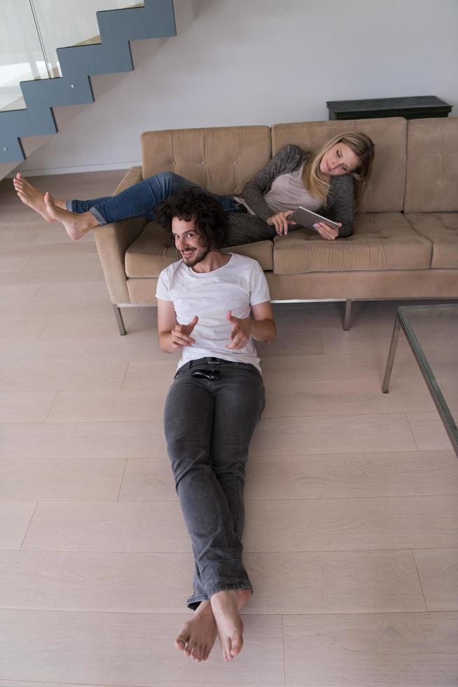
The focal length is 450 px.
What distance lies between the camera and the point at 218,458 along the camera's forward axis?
1.34 m

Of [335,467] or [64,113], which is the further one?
[64,113]

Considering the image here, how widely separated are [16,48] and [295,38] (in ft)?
6.46

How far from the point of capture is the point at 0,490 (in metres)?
1.57

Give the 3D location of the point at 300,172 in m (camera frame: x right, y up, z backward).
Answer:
(0.33, 0.78, -2.08)

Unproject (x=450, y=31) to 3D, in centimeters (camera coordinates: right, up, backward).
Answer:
(162, 228, -331)

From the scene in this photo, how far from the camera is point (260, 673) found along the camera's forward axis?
1.10 meters

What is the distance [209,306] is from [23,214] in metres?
2.54

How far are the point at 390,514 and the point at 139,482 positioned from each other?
2.69 feet

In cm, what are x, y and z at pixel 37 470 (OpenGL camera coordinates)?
(-68, -45, -162)

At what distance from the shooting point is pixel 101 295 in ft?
8.23

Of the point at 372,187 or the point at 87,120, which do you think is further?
the point at 87,120

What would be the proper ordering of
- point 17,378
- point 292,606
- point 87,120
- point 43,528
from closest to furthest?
1. point 292,606
2. point 43,528
3. point 17,378
4. point 87,120

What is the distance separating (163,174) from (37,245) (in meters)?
1.45

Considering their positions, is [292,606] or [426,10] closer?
[292,606]

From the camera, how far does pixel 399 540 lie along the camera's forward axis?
133 cm

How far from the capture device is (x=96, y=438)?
1712mm

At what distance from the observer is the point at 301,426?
1.68 metres

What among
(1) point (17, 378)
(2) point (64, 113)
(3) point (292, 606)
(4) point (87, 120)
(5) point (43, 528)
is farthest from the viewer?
(4) point (87, 120)

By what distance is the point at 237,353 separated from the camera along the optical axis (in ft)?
5.17

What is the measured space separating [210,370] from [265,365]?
0.49 metres

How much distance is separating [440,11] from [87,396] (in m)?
3.60

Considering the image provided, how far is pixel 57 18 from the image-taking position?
2.70 metres
